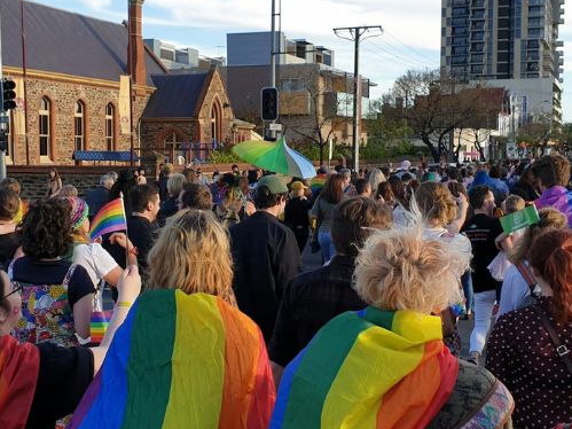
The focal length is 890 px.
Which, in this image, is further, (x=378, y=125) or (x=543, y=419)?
(x=378, y=125)

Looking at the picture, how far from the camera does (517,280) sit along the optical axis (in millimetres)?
5414

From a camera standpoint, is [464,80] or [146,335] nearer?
[146,335]

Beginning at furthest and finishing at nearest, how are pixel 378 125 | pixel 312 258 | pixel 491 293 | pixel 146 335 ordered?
pixel 378 125 > pixel 312 258 > pixel 491 293 > pixel 146 335

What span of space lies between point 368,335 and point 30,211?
2695 mm

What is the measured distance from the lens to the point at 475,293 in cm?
861

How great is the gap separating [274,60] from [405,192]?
47.5 ft

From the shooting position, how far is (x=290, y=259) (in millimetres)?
6522

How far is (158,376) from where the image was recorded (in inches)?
118

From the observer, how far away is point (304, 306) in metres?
4.22

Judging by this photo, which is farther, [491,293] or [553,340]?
[491,293]

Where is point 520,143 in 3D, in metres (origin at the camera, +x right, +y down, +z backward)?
(20.63, -6.20, -79.01)

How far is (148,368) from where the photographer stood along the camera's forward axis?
3010 millimetres

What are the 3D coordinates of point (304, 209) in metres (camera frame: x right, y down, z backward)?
(0.26, -0.07, -12.89)

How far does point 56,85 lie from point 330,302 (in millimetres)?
47148

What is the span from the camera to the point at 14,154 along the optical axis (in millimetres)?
45082

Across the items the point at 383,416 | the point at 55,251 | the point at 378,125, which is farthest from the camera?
the point at 378,125

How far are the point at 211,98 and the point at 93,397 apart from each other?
54637mm

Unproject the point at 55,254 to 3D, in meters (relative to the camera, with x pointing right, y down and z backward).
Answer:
(-1.26, 0.22, -4.83)

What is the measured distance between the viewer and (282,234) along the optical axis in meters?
6.56

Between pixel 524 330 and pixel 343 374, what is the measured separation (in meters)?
1.18

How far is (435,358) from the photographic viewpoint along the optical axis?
8.90 feet

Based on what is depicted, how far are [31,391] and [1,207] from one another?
4.13 metres
